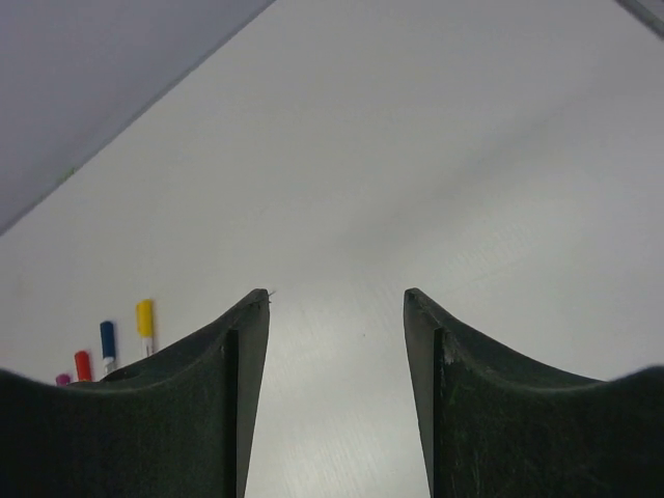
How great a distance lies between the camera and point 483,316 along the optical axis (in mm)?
288

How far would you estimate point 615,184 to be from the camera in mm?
274

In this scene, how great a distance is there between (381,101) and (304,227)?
0.137m

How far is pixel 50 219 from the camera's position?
568 millimetres

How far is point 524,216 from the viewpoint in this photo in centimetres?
29.4

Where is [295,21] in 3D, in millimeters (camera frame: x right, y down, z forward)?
(-49, -262, 454)

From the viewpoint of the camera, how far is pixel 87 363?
45.1 centimetres

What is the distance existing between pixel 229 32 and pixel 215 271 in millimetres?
325

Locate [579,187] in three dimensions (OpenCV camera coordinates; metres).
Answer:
(0.169, -0.047, 0.283)

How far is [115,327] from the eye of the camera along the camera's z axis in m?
0.450

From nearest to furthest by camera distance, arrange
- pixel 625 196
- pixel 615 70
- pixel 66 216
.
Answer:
pixel 625 196
pixel 615 70
pixel 66 216

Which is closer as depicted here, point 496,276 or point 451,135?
point 496,276

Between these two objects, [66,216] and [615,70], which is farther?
[66,216]

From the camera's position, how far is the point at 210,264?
414mm

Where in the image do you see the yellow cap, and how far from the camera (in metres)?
(144, 315), 0.428 metres

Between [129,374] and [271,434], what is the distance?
0.291 meters

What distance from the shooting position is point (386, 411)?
300mm

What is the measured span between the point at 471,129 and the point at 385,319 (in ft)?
0.553
